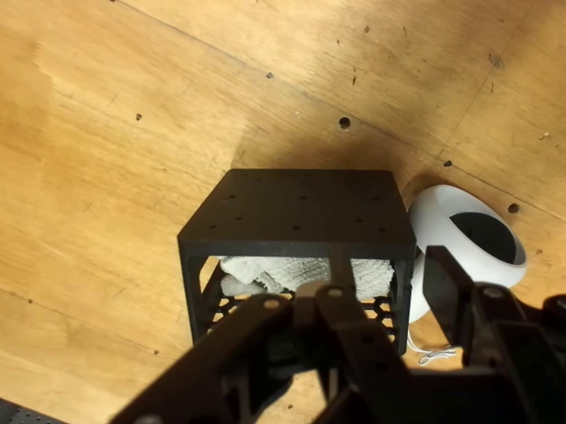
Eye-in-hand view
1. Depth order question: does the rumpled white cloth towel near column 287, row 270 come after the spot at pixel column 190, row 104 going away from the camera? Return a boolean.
false
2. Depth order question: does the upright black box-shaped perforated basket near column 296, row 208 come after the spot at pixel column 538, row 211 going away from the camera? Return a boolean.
false
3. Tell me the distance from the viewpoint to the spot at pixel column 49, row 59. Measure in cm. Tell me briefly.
The spot at pixel column 49, row 59 has a depth from the camera of 35.4 cm.
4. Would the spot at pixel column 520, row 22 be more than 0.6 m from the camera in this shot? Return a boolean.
false
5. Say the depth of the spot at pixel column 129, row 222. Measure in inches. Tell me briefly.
The camera sees the spot at pixel column 129, row 222 at a depth of 15.8 in.
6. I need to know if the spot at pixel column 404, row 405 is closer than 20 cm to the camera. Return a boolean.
true
